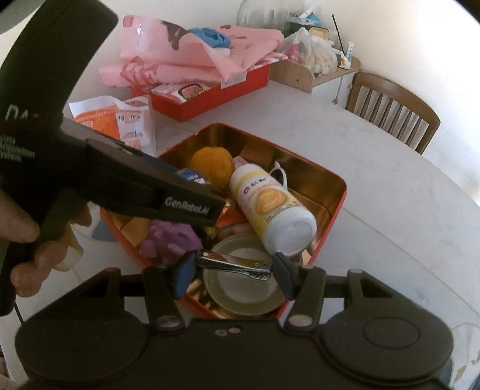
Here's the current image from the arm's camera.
the bottle @ column 284, row 225 measured width - 1.6 inches.
less depth (the bottle @ column 284, row 225 vs the red box @ column 215, row 96) - The bottle.
the bottle @ column 284, row 225 ↔ the red box @ column 215, row 96 distance - 13.6 inches.
